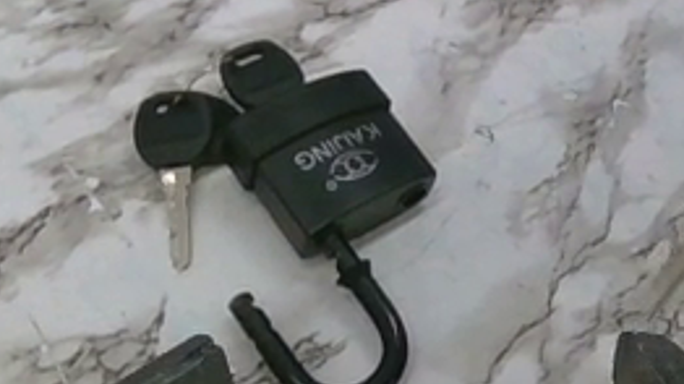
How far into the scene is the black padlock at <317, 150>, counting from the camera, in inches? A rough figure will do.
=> 13 in
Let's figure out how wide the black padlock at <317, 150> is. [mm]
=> 57 mm
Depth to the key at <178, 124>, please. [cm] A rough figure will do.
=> 34 cm
